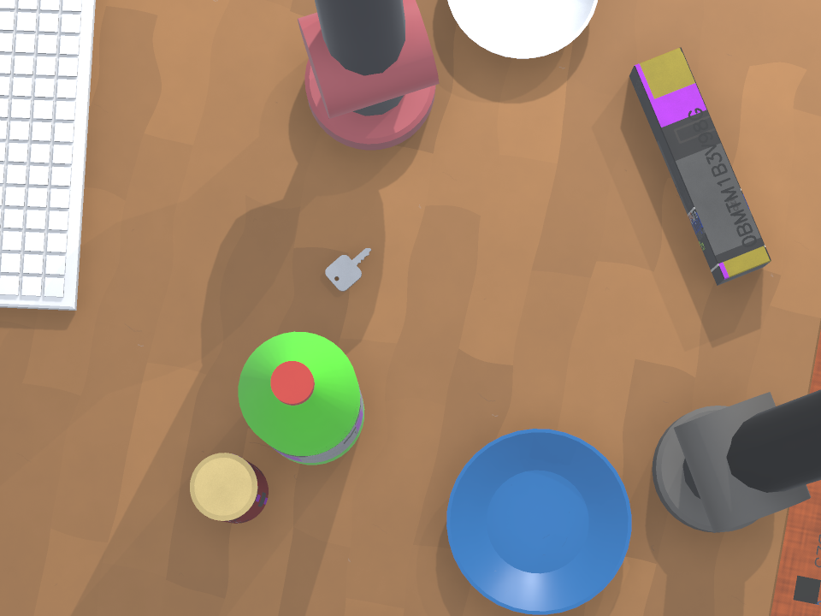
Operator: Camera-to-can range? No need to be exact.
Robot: Approx. 1.6 m
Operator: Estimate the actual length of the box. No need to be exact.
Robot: Approx. 0.2 m
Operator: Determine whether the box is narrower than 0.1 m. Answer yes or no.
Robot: Yes
